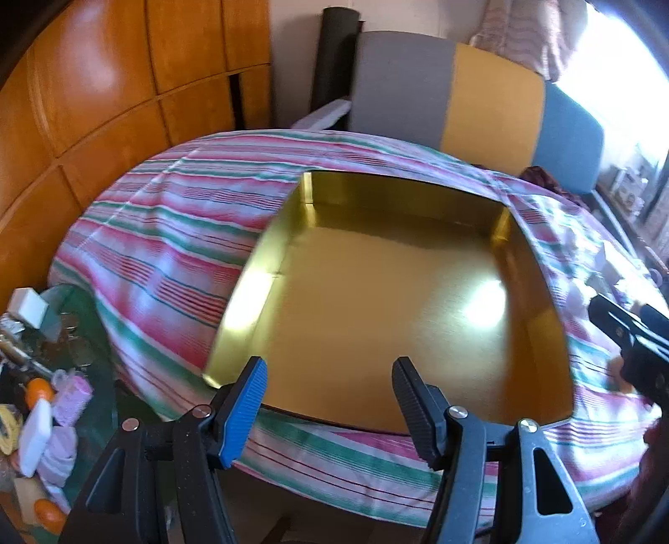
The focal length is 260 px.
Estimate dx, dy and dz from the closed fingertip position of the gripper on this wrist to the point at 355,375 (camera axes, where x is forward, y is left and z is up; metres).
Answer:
(0.066, -0.021, -0.032)

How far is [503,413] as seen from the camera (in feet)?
0.55

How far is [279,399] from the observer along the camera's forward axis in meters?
0.18

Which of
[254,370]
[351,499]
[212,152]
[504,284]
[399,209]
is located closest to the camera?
[254,370]

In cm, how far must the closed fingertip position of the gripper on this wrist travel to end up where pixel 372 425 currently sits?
8.5

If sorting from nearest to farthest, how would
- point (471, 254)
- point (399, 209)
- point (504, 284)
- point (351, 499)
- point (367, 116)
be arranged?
point (351, 499) < point (504, 284) < point (471, 254) < point (399, 209) < point (367, 116)

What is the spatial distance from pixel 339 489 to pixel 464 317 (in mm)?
191

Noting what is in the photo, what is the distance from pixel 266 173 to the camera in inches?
15.46

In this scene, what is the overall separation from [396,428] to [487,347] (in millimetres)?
117

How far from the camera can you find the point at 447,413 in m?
0.07

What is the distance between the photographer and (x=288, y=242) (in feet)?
0.94

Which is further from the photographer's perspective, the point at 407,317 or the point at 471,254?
the point at 471,254

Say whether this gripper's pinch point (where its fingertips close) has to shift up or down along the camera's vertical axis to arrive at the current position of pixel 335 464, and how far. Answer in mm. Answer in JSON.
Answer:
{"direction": "down", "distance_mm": 90}

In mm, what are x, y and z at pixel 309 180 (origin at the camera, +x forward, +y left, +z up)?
(303, 25, 141)

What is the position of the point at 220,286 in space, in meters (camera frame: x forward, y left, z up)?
(0.252, 0.114, 0.006)

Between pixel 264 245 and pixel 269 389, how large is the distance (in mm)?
124

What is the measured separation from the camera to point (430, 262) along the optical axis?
10.56 inches

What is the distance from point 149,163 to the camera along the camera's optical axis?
0.49 metres

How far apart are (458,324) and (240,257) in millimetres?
240

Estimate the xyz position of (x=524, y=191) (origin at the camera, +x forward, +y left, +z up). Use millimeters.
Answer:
(421, -440, 226)

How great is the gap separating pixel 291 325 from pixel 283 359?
3.2 centimetres

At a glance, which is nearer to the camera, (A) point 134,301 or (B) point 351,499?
(B) point 351,499

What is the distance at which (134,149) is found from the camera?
0.51m

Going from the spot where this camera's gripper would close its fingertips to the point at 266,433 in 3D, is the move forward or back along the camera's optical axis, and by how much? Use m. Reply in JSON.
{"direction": "forward", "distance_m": 0.039}

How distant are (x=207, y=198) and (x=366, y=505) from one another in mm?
433

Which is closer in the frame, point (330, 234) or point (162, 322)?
point (162, 322)

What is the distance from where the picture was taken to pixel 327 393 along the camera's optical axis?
0.618ft
